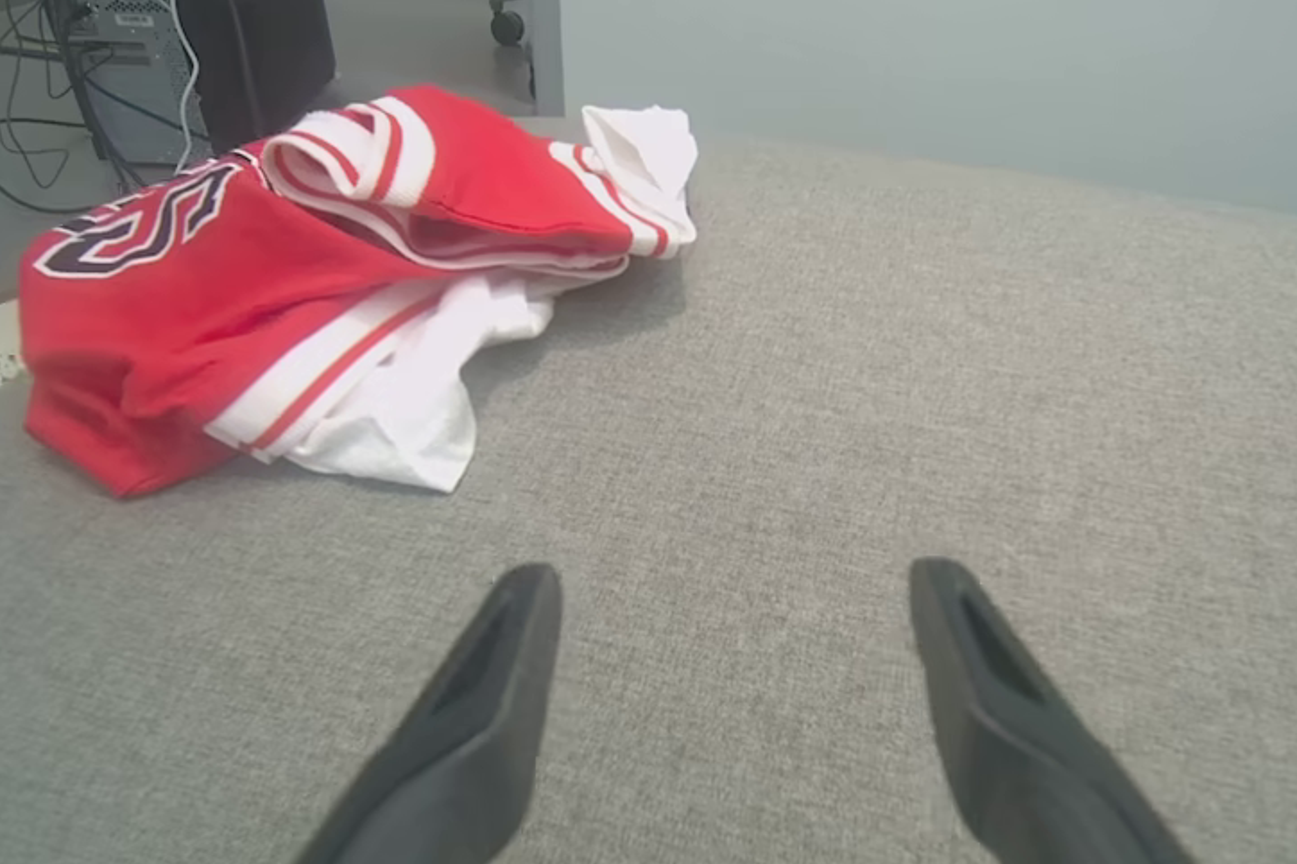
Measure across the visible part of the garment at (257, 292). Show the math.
Real span ≈ 15.6 cm
Edge pixels: (20, 296), (566, 287)
Apparent span = sqrt((566 - 20)^2 + (296 - 287)^2) = 546 px
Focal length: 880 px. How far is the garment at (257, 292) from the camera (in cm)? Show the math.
Depth = focal length * real span / apparent span = 880 * 15.6 / 546 = 25.1 cm
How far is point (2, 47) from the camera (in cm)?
158.8
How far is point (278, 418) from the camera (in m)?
0.22
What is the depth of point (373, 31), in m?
1.81
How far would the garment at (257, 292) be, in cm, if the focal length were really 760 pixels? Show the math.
Depth = focal length * real span / apparent span = 760 * 15.6 / 546 = 21.7 cm
